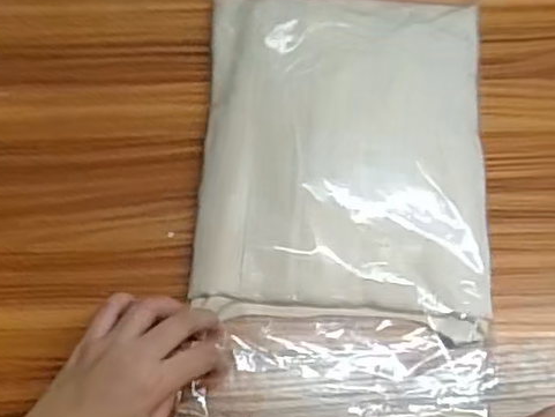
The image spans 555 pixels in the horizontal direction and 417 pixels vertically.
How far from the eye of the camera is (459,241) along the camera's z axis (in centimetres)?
51.1

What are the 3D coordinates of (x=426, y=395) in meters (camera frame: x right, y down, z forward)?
(0.104, 0.131, 0.492)

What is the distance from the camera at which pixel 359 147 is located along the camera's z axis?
51.7 cm

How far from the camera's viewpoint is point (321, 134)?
51.7 centimetres

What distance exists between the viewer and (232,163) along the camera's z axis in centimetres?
52.2

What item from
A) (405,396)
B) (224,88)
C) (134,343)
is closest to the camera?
(134,343)

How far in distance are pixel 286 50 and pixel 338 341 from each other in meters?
0.22

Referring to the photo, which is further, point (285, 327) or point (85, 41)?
point (85, 41)

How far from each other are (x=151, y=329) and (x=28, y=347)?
13.7 cm

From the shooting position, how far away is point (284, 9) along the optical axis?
1.846ft

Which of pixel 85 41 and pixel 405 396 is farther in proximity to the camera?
pixel 85 41

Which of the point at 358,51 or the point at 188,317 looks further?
the point at 358,51

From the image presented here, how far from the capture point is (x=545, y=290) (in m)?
0.52

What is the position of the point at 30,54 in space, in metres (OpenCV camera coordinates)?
(-0.209, -0.129, 0.621)

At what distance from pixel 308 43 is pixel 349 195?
12.1cm

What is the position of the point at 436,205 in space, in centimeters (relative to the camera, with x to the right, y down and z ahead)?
(11.5, -0.2, 51.5)

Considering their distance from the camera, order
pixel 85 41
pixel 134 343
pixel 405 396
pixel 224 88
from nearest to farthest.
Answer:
pixel 134 343 → pixel 405 396 → pixel 224 88 → pixel 85 41

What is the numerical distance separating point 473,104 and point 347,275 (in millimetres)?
174

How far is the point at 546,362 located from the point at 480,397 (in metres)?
0.06

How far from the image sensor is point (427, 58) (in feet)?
1.80

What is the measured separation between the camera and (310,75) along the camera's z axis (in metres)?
0.53

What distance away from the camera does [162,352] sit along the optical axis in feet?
1.45

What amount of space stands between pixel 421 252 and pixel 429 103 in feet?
0.37
